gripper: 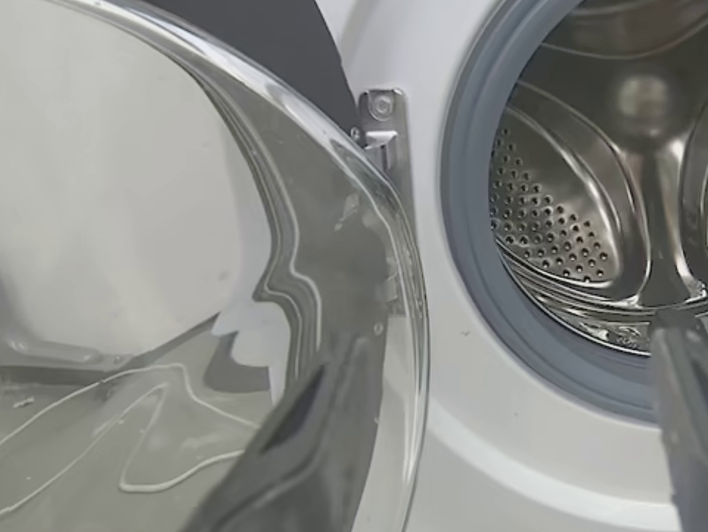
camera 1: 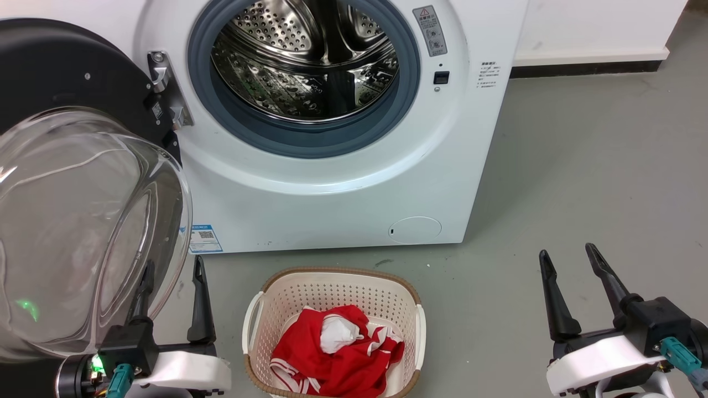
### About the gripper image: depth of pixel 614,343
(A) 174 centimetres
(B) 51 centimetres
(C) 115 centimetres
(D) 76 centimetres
(B)

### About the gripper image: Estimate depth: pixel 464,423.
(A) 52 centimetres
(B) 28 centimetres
(A)

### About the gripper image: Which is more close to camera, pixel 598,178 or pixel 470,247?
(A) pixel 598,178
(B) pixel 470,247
(B)

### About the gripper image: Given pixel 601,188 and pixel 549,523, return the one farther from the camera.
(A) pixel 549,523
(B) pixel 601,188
(B)

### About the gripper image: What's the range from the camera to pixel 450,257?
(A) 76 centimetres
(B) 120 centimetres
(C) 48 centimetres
(C)

